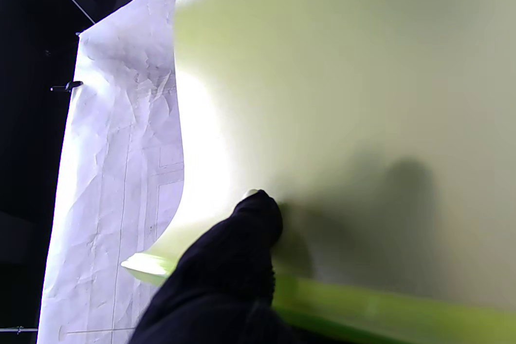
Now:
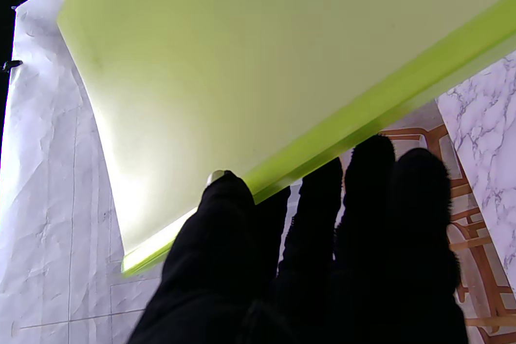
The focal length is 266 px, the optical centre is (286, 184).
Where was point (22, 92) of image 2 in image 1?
[81, 110]
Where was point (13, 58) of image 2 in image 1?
[75, 79]
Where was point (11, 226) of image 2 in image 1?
[65, 234]
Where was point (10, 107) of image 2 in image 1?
[70, 124]
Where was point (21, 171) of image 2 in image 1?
[77, 183]
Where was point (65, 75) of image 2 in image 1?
[120, 95]
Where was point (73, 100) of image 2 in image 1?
[126, 119]
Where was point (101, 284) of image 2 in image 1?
[145, 296]
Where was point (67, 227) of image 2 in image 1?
[116, 238]
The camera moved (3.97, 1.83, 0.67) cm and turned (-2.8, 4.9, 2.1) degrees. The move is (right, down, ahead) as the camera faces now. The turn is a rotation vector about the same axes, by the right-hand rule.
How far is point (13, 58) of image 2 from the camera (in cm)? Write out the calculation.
Same point in image 1: (75, 79)
Lens distortion: too large to triangulate
Depth ≈ 80.3 cm
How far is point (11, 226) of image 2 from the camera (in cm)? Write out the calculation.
Same point in image 1: (65, 234)
Lens distortion: too large to triangulate
Depth ≈ 65.2 cm
